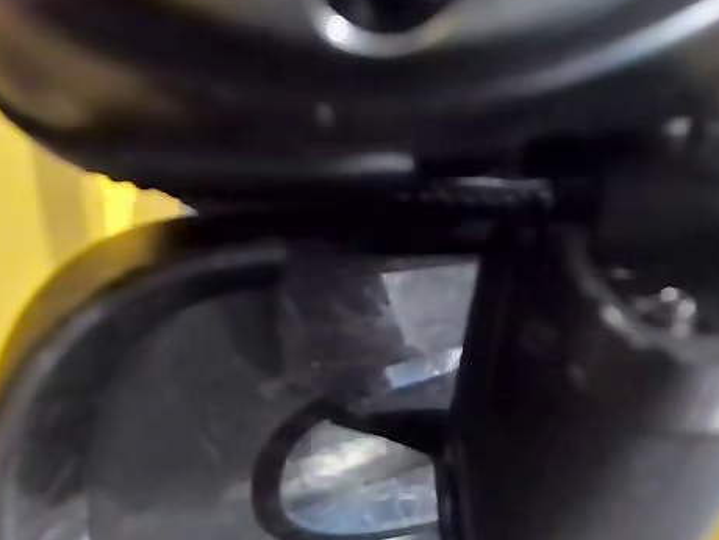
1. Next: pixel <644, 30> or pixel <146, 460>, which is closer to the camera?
pixel <644, 30>
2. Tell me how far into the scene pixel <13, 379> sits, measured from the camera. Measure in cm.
6.7 centimetres
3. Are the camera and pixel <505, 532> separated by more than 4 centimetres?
yep
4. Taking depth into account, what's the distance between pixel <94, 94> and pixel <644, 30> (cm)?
5.4 centimetres
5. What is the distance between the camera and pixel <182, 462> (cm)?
8.4 centimetres
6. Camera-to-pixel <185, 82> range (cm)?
5.0 centimetres
